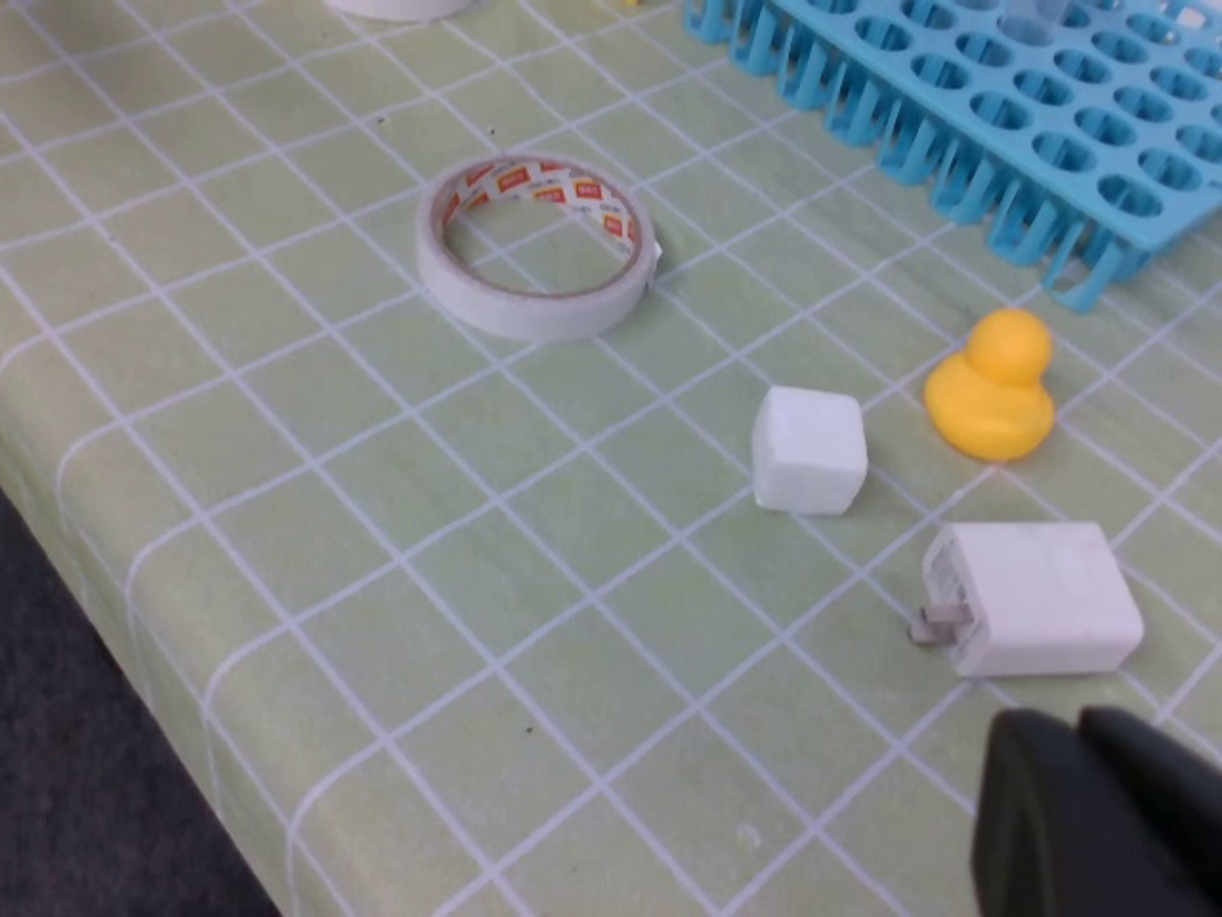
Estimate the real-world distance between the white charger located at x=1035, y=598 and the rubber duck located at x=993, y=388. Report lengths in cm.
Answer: Looks like 9.7 cm.
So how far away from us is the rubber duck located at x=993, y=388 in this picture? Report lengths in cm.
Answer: Roughly 43.5 cm.
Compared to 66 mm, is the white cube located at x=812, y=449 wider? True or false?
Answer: False.
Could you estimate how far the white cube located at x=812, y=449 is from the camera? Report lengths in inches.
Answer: The depth is 15.7 in.
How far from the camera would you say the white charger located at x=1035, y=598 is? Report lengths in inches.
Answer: I'd estimate 14.6 in.
